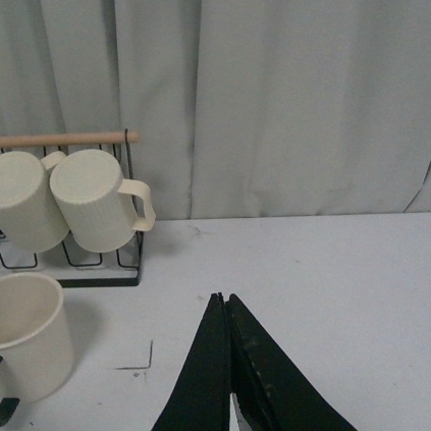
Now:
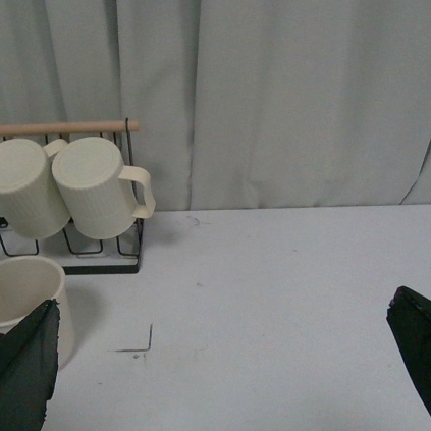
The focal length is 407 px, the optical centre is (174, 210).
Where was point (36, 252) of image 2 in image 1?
[34, 264]
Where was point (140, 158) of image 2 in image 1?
[140, 168]
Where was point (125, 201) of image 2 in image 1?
[125, 214]
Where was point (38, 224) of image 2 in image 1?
[36, 238]
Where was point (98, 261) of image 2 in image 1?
[97, 273]
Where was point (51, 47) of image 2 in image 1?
[48, 57]
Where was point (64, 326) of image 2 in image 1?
[63, 344]
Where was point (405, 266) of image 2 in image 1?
[409, 277]
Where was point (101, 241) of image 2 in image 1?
[100, 254]
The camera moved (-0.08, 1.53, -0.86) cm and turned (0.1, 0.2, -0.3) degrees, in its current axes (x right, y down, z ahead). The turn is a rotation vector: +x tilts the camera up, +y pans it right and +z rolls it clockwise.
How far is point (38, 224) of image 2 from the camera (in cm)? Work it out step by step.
In image 1: (36, 238)
Lens distortion: small
Corrected for the turn = (36, 238) rotated by (-0.1, -0.2, 0.3) degrees = (34, 238)
Parallax in y = 238 − 224 = 14 px
Pixels from centre = 238 − 210 = 28 px
Depth = (focal length × move down − pixels from centre × move ahead) / parallax = (407 × 1.53 − 28 × (-0.86)) / 14 = (622.71 − (-24.08)) / 14 = 646.79 / 14 = 46.2 cm
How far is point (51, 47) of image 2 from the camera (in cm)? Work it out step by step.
In image 1: (48, 57)
Lens distortion: small
Corrected for the turn = (48, 57) rotated by (-0.1, -0.2, 0.3) degrees = (47, 57)
Parallax in y = 57 − 47 = 10 px
Pixels from centre = 57 − 210 = -153 px
Depth = (focal length × move down − pixels from centre × move ahead) / parallax = (407 × 1.53 − (-153) × (-0.86)) / 10 = (622.71 − 131.58) / 10 = 491.13 / 10 = 49.1 cm
